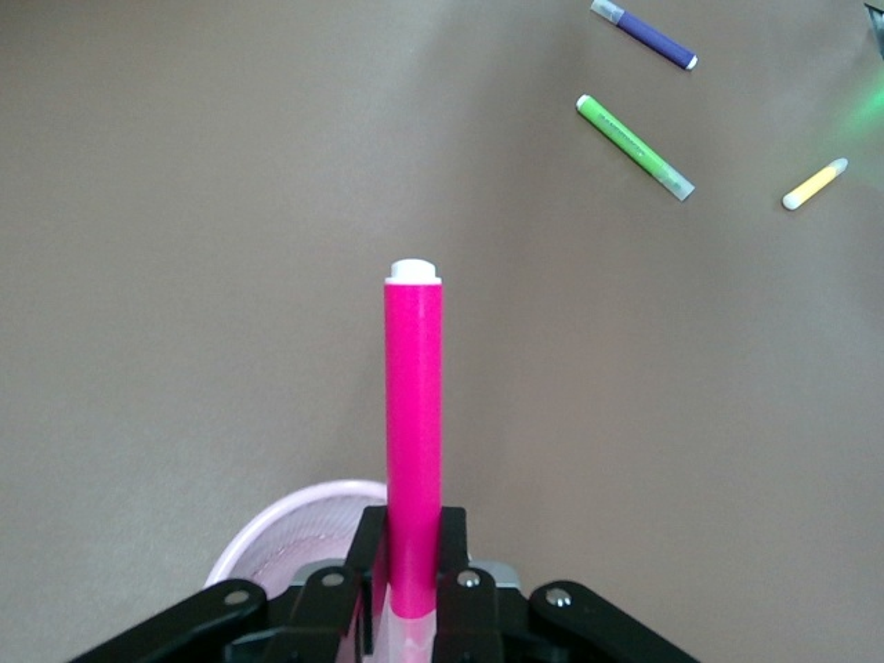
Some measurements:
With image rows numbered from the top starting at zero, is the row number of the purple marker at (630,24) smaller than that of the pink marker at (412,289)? yes
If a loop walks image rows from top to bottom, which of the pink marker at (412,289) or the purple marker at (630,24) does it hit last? the pink marker
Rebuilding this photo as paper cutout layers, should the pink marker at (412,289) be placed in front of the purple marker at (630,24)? yes
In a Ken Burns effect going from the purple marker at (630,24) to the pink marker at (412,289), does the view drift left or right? left
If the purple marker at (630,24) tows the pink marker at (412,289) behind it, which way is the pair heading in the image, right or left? right
